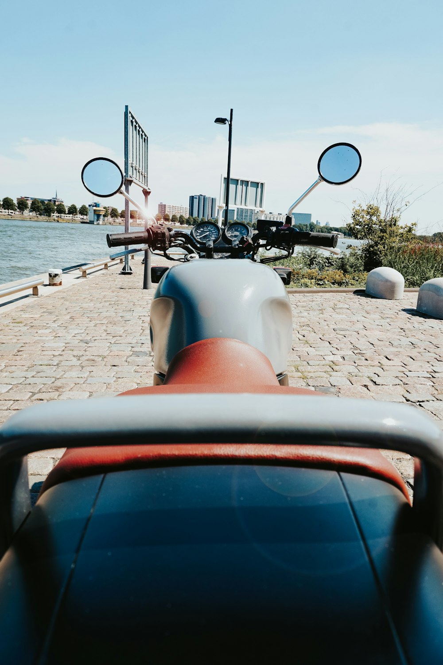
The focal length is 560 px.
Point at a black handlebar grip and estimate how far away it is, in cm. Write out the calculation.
Position in the image: (127, 239)
Opposite edges: (106, 240), (151, 236)
Size in the image = sqrt((151 - 106)^2 + (240 - 236)^2) = 45 px
Real size: about 11.8 cm
Depth = focal length * real size / size in the image = 560 * 11.8 / 45 = 146.8 cm
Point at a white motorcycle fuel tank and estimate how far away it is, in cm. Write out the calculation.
Position in the image: (221, 309)
Opposite edges: (151, 309), (290, 309)
Size in the image = 290 - 151 = 139 px
Real size: about 30.5 cm
Depth = focal length * real size / size in the image = 560 * 30.5 / 139 = 122.9 cm
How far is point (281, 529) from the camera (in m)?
0.874
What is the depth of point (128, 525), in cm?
87.6
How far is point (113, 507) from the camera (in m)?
0.886
